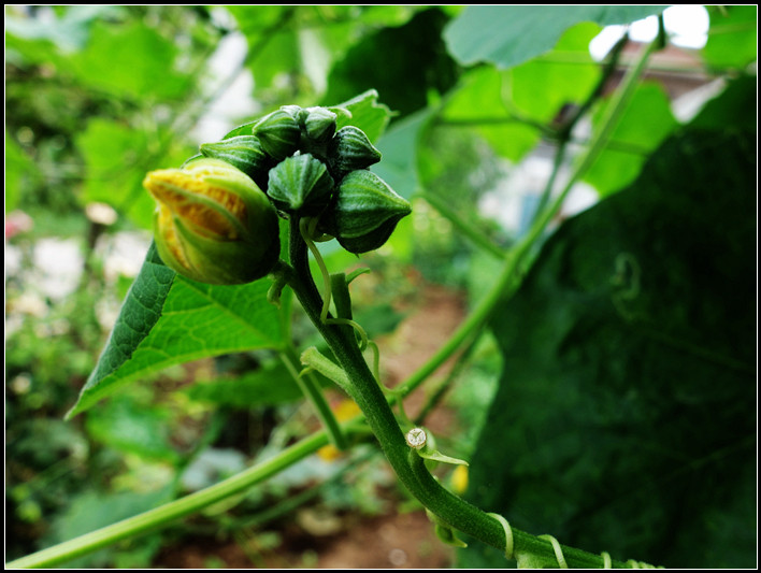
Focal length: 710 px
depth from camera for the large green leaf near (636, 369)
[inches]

6.3 in.

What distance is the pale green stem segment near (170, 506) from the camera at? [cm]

14.0 cm.

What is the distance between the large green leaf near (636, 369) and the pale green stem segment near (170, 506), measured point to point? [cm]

10.5 cm.

